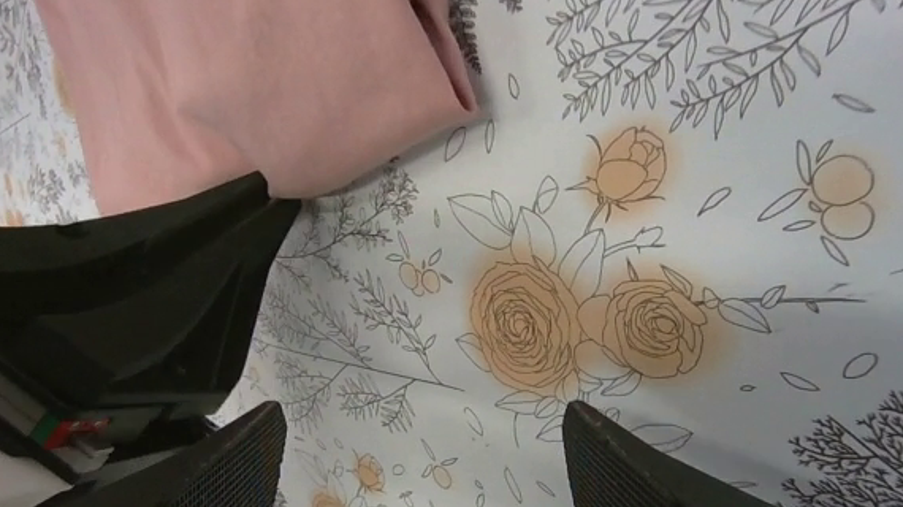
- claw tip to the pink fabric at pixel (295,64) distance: 11 cm
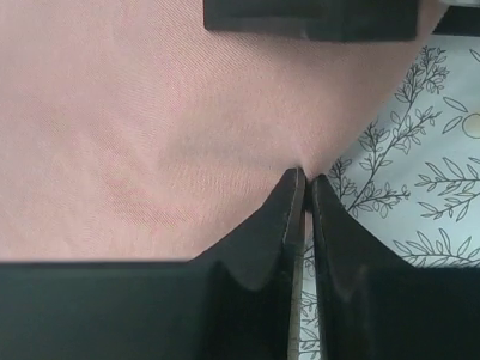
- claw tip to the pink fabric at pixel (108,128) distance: 8 cm
